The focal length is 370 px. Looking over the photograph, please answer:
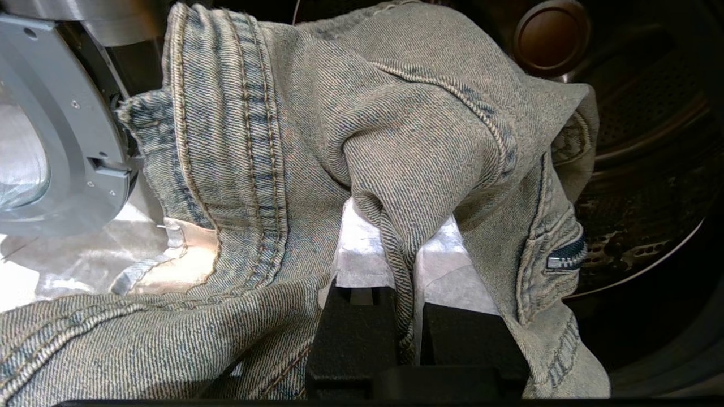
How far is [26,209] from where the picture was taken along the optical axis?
1.344 feet

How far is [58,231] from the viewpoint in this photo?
448 millimetres

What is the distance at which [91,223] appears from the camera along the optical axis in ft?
1.41

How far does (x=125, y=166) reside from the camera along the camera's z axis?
35.4 cm

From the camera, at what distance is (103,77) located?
28.6 centimetres

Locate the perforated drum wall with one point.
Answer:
(650, 141)

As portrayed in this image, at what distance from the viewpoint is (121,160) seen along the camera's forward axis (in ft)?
1.11
